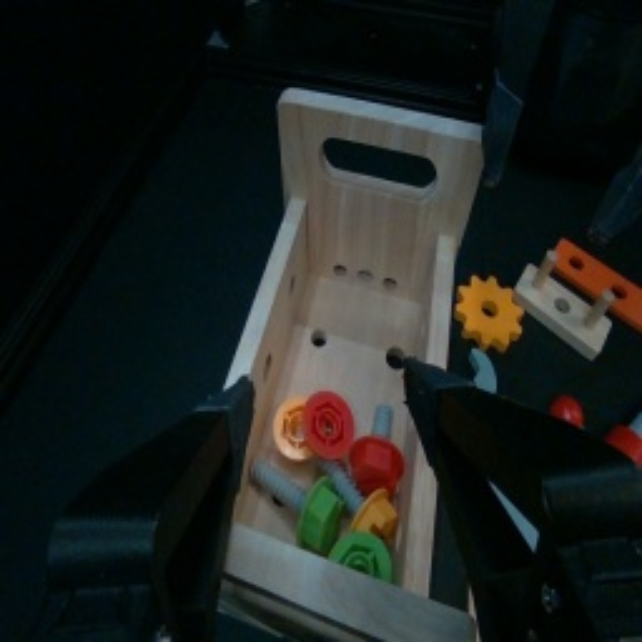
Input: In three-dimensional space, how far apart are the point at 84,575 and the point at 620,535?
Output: 9.7 centimetres
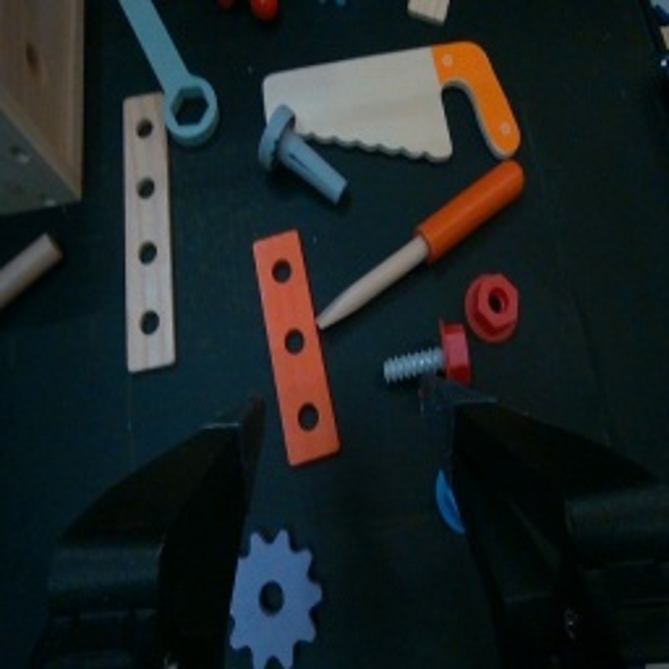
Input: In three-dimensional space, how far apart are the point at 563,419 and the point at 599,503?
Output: 19.1 centimetres
